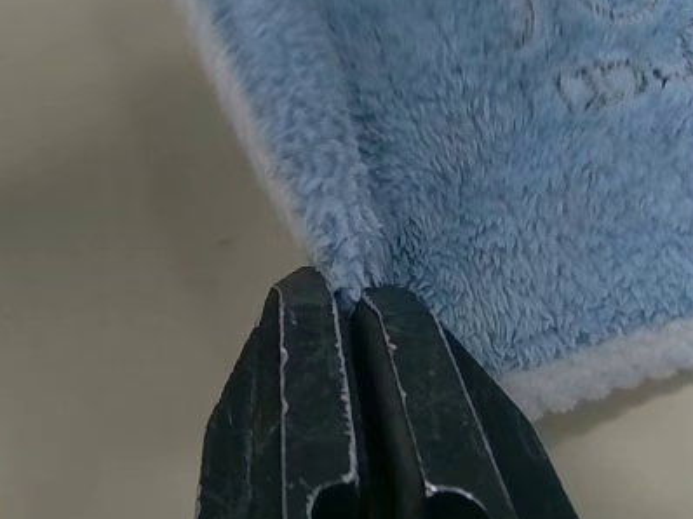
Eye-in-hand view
point (136, 317) range from camera	13.5 cm
farthest of point (556, 343) and point (284, 385)	point (556, 343)
Euclidean point (559, 227)–point (136, 317)	8.0 cm
point (559, 227) depth value	11.3 cm
